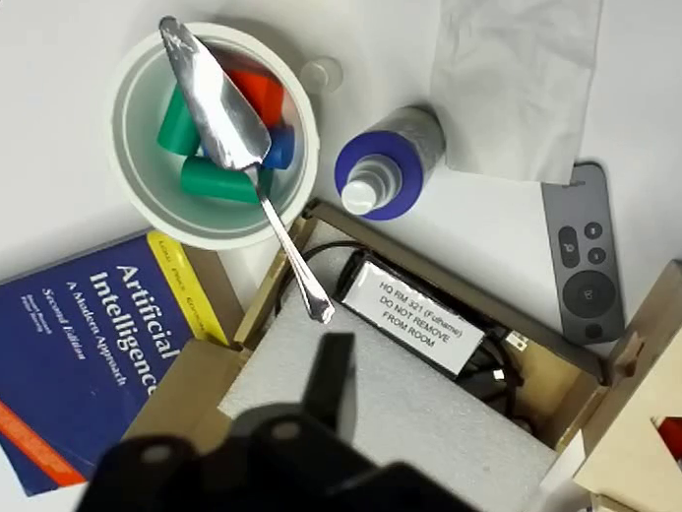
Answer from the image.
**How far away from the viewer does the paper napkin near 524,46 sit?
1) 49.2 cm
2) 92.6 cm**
1

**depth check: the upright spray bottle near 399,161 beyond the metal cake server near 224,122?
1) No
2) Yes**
1

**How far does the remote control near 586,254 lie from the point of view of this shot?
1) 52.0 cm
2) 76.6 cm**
1

